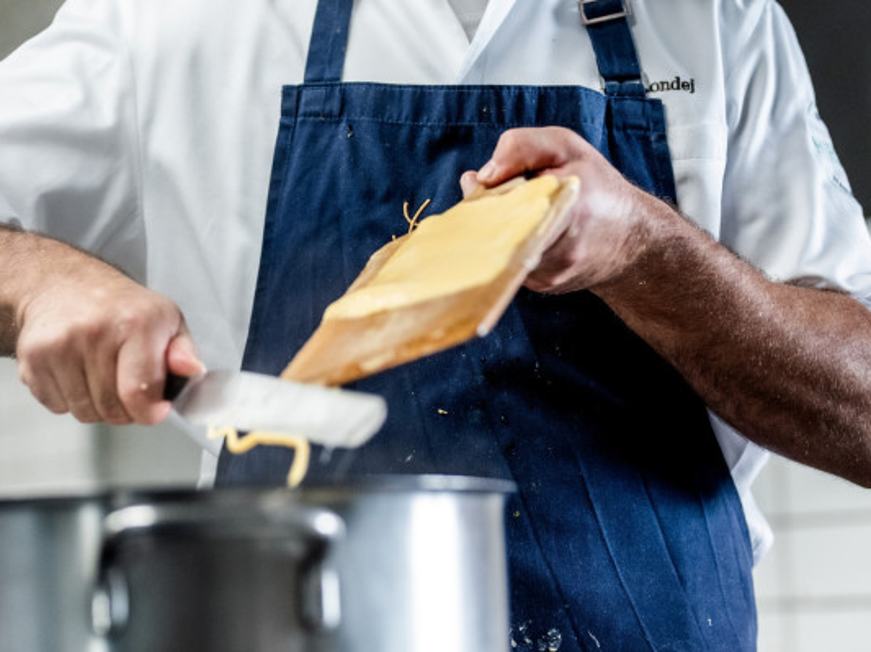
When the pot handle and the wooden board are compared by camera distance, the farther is the wooden board.
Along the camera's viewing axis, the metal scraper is 124 cm out.
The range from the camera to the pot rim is 109 cm.
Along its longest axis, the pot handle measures 13 cm.
